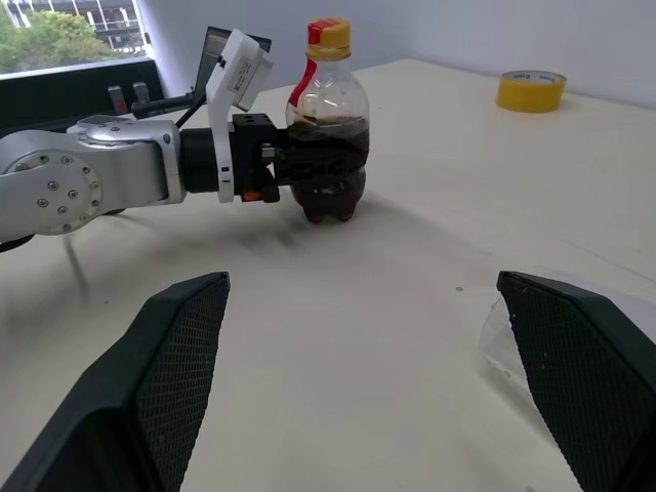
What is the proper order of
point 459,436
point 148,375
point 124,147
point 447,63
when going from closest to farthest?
point 148,375 < point 459,436 < point 124,147 < point 447,63

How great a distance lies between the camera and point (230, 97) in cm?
28.1

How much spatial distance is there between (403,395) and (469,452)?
4.3cm

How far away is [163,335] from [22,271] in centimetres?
34.5

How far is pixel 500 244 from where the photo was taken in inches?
12.88

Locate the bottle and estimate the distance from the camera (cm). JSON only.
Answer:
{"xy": [325, 133], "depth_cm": 30.6}

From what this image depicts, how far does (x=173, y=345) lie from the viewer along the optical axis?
0.068 meters

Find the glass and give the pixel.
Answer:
[499,339]

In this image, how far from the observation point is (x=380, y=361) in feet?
0.789

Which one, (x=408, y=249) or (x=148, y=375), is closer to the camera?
(x=148, y=375)

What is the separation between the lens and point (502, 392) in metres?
0.219

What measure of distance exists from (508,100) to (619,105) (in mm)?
162

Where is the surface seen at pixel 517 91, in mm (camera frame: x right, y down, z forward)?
(271, -215, 557)

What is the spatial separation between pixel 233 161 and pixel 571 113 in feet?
1.675

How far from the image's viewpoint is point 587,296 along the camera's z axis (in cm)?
7.6

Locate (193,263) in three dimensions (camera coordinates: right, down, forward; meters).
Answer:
(-0.104, 0.014, 0.324)

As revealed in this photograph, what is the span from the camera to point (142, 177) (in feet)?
0.938

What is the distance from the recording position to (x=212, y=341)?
0.297ft

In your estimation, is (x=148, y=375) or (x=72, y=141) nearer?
(x=148, y=375)
